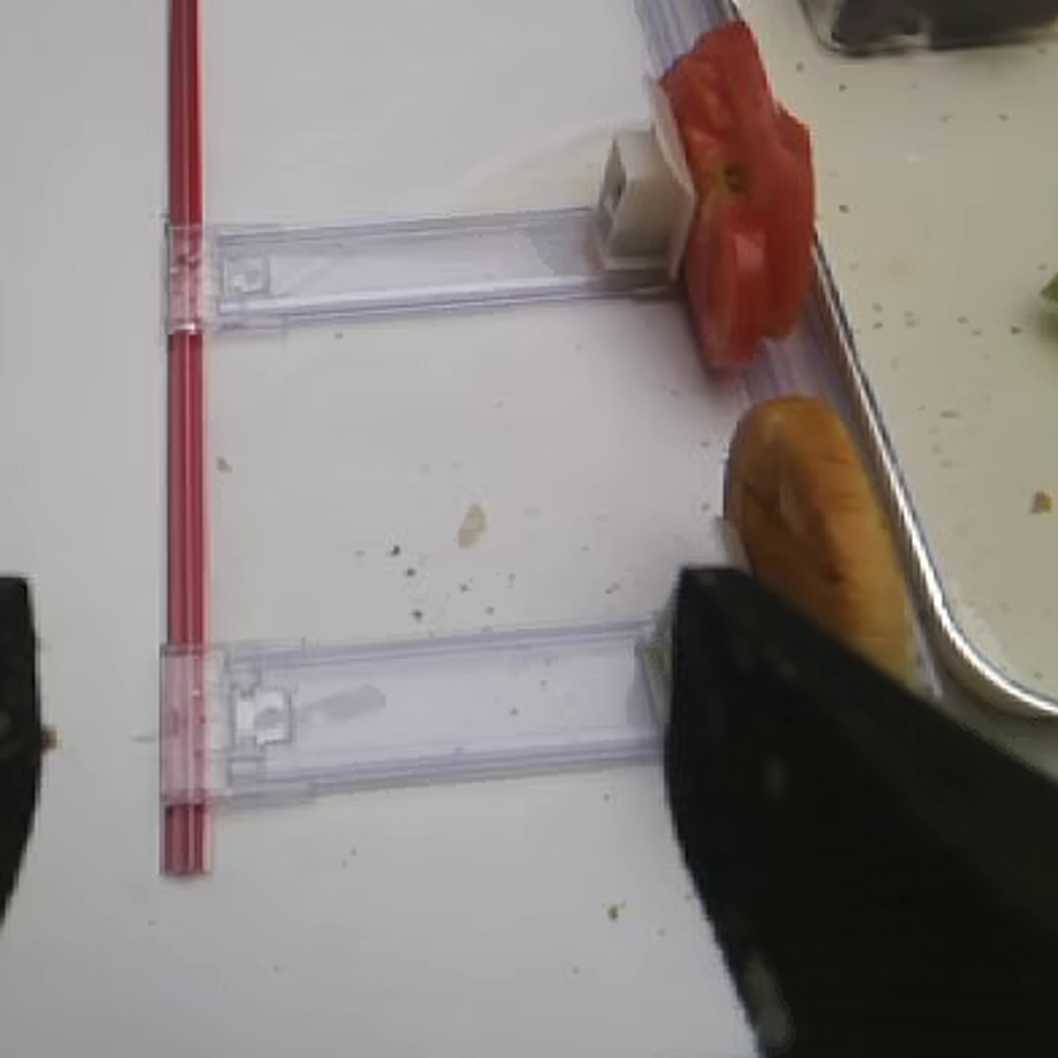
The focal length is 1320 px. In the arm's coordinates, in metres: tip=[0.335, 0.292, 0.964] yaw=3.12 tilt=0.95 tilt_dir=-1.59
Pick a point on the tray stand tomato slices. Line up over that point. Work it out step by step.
Tray stand tomato slices: at (746, 190)
Where the gripper would land: (346, 998)
Offset right in the image ~ 0.107 m
Offset up in the image ~ 0.184 m
Image right, in the arm's axes = (cos(yaw), sin(yaw)) = (cos(3.12), sin(3.12)) = (-1.000, 0.022)
Image up, in the arm's axes = (-sin(yaw), cos(yaw)) = (-0.022, -1.000)
Move = offset right * image right + offset up * image up = 0.107 * (-1.000, 0.022) + 0.184 * (-0.022, -1.000) = (-0.111, -0.182) m
New position = tip + move = (0.335, 0.292) + (-0.111, -0.182) = (0.224, 0.110) m
Length of the move = sqrt((-0.111)**2 + (-0.182)**2) = 0.213 m
Lined up before moving (within 0.02 m)? 0.213 >= 0.02, so no
